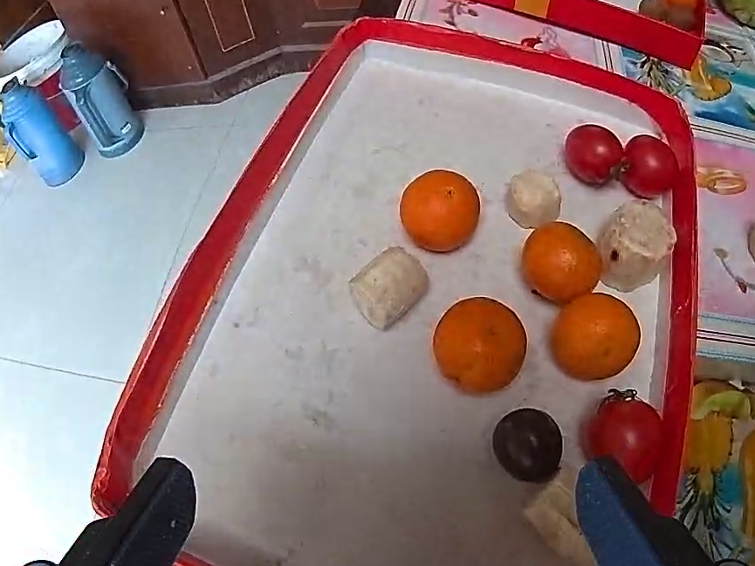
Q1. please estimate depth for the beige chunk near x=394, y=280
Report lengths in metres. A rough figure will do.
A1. 0.22

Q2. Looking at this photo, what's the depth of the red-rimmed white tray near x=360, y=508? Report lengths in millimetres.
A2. 193

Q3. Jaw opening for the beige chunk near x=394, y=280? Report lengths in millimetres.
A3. 32

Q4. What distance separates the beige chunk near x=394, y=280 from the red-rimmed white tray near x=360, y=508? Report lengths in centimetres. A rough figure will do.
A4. 9

